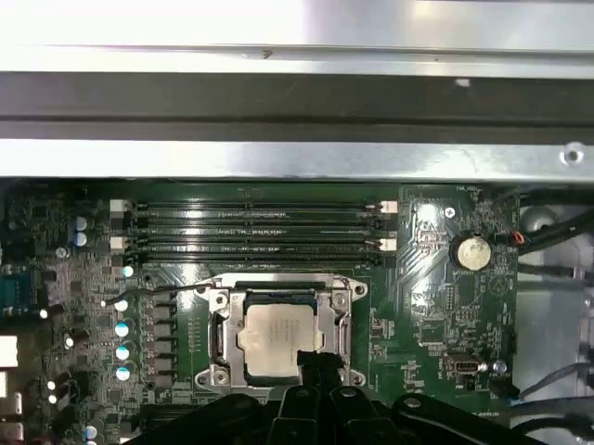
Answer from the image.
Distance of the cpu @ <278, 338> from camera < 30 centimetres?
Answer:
yes
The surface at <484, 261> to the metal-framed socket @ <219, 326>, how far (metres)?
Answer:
Approximately 0.163 metres.
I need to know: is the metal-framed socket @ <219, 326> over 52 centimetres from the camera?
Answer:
no
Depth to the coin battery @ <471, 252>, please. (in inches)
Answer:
Maybe 8.6 inches.
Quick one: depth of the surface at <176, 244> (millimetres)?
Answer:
I'd estimate 219 millimetres.
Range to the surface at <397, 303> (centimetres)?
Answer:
Around 22.5 centimetres.
